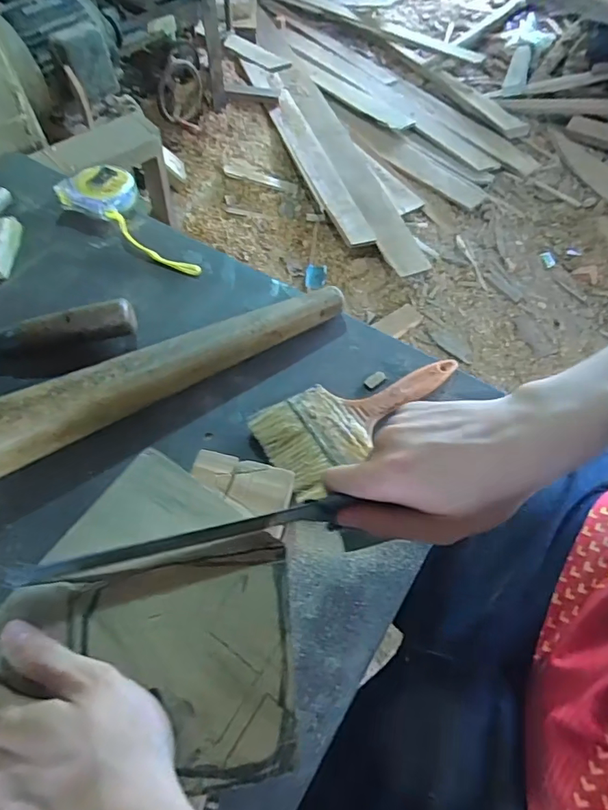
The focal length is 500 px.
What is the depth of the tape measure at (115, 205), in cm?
53.3
